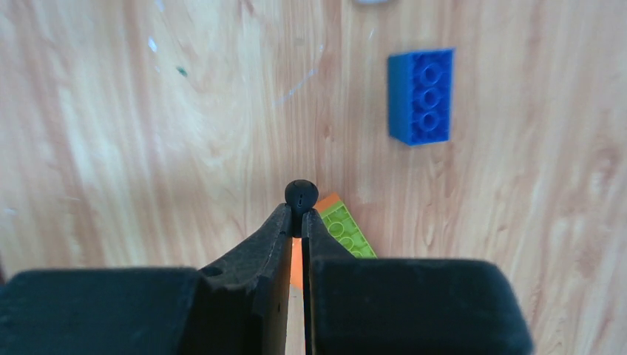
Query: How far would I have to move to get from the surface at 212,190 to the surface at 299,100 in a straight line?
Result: 3.9 in.
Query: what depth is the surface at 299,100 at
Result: 9.7 in.
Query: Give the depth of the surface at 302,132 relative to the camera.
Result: 10.1 in.
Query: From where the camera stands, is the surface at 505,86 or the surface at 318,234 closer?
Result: The surface at 318,234.
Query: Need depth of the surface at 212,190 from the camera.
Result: 10.1 in.
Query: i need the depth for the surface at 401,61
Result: 8.8 in.
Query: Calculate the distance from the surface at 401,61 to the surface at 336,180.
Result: 4.2 in.
